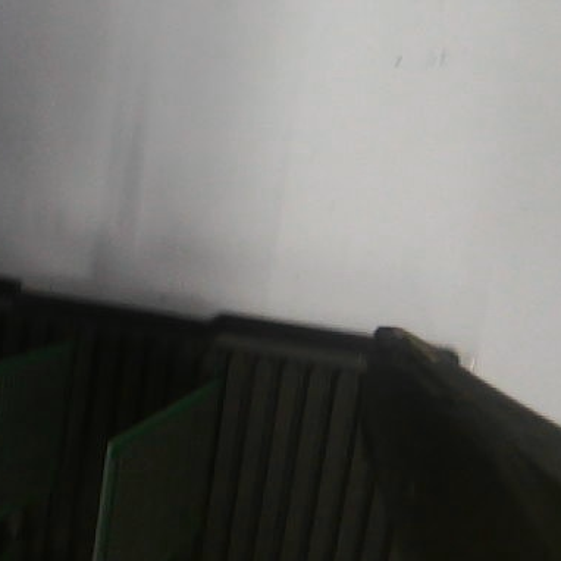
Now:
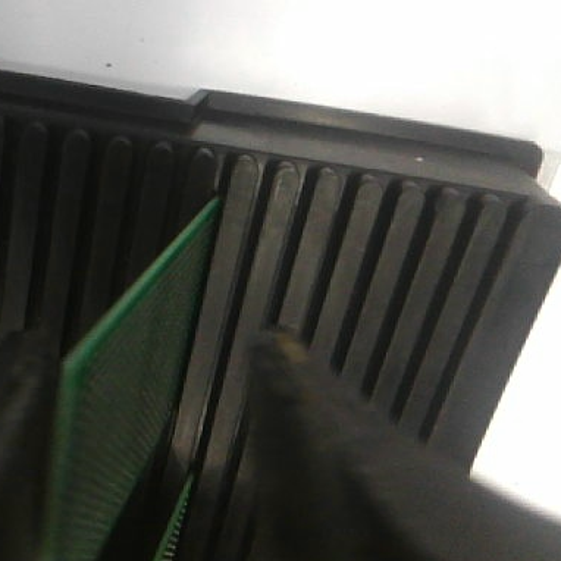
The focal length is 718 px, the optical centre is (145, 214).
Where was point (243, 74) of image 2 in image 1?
[246, 304]
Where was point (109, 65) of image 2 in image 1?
[162, 299]
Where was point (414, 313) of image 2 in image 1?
[360, 464]
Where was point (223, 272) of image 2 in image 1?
[229, 430]
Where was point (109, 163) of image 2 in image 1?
[155, 357]
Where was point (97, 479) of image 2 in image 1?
[133, 532]
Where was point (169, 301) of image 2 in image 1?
[183, 437]
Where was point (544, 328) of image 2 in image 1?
hidden
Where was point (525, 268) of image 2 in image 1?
hidden
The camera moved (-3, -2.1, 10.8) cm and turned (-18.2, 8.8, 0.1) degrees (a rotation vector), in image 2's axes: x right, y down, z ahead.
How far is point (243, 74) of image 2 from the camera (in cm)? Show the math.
Same point in image 1: (246, 304)
Lens distortion: small
With the camera's turn undone = (246, 304) rotated by (18.2, -8.8, -0.1) degrees = (135, 73)
Parallax in x = 135 - 243 = -108 px
Pixels from centre = 135 - 145 = -10 px
Depth = (focal length * move right - pixels from centre * move ahead) / parallax = (718 * (-3) - (-10) * 10.8) / (-108) = (-2154 - (-108)) / (-108) = -2046 / (-108) = 18.9 cm
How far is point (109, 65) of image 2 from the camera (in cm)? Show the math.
Same point in image 1: (162, 299)
Lens distortion: small
With the camera's turn undone = (162, 299) rotated by (18.2, -8.8, -0.1) degrees = (50, 68)
Parallax in x = 50 - 109 = -59 px
Pixels from centre = 50 - 145 = -95 px
Depth = (focal length * move right - pixels from centre * move ahead) / parallax = (718 * (-3) - (-95) * 10.8) / (-59) = (-2154 - (-1026)) / (-59) = -1128 / (-59) = 19.1 cm
